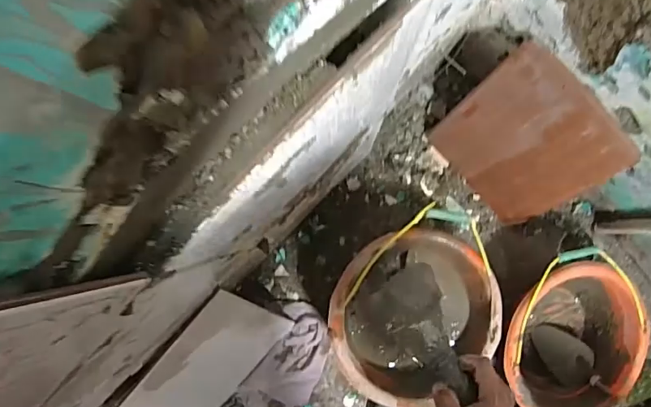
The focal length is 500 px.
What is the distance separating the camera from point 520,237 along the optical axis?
3.282 ft

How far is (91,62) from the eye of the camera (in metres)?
0.11

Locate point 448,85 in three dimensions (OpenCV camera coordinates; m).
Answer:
(0.249, -0.238, 0.972)

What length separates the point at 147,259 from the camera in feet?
0.92

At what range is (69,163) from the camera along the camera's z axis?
0.465 feet

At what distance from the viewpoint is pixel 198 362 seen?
86.3 centimetres

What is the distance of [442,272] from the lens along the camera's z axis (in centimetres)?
83.9

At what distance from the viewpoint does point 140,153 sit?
0.20m

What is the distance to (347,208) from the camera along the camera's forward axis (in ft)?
3.24

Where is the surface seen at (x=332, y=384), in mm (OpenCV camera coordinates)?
(16, 362, 962)

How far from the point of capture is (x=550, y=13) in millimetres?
605

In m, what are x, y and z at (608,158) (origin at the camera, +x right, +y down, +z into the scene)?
(0.456, -0.074, 0.713)
